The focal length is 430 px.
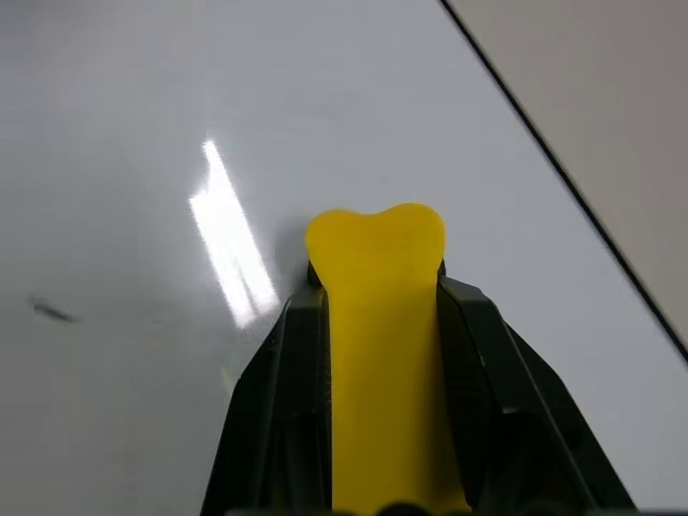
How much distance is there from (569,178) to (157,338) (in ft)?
0.428

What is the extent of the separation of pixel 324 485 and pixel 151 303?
0.204ft

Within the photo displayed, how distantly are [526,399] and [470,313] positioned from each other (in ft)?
0.059

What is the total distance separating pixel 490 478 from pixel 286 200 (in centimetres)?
8.3

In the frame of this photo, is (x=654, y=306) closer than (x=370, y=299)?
No

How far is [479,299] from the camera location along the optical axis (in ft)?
0.264

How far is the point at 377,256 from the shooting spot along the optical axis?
0.314 feet

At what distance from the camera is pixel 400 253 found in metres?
0.096

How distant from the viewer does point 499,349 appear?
0.068 metres

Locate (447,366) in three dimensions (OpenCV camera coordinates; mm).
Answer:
(21, 21, 82)

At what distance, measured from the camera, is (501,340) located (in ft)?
0.228

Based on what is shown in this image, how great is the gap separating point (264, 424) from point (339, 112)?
10.1 centimetres

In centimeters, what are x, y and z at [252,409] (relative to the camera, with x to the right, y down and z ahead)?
(-1.3, 2.3, 6.3)

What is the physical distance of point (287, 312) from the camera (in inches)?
3.17

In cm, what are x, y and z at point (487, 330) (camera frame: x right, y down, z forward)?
(2.5, 1.2, 7.1)

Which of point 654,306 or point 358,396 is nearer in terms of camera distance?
point 358,396

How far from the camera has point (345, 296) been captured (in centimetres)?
9.2

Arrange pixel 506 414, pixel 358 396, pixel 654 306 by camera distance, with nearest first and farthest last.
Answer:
pixel 506 414 < pixel 358 396 < pixel 654 306

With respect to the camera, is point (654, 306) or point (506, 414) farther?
point (654, 306)

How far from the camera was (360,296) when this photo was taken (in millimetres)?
92

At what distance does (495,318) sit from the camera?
7.4 centimetres

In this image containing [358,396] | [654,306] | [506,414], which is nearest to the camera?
[506,414]

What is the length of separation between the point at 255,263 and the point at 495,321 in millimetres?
62
